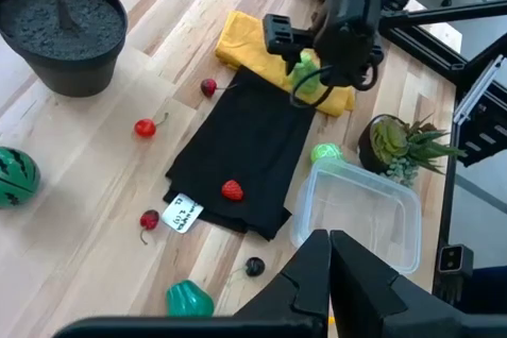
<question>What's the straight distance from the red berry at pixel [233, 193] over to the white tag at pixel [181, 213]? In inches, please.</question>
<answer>2.7 inches</answer>
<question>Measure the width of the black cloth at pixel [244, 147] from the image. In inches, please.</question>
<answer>5.7 inches</answer>
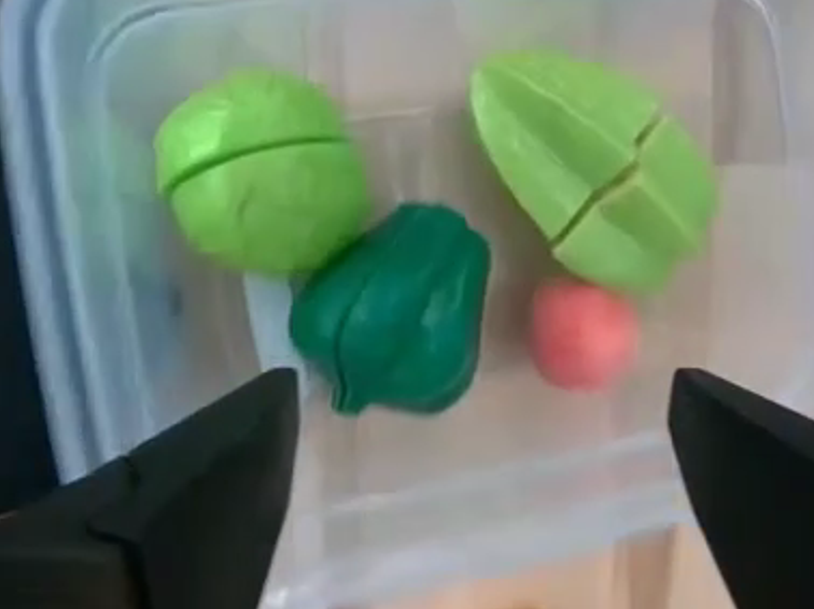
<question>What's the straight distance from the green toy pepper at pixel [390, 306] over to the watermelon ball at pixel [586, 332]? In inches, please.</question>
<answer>2.4 inches</answer>
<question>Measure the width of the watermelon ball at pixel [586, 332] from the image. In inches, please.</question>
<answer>1.2 inches</answer>
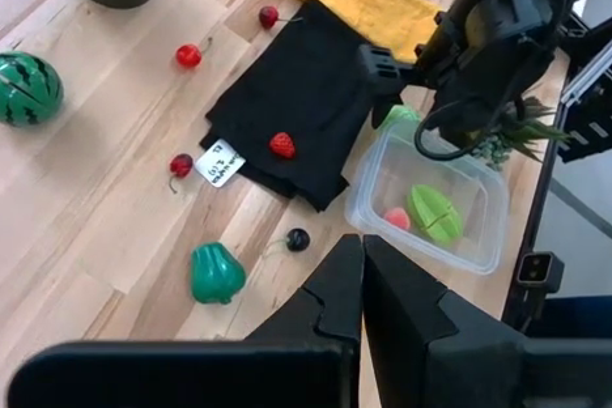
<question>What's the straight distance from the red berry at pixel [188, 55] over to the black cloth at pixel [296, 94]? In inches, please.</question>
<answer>4.9 inches</answer>
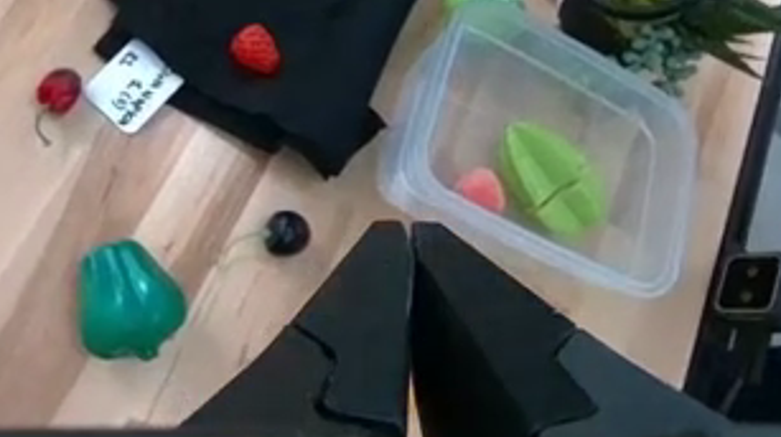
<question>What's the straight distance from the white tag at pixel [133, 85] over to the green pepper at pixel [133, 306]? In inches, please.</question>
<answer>4.8 inches</answer>
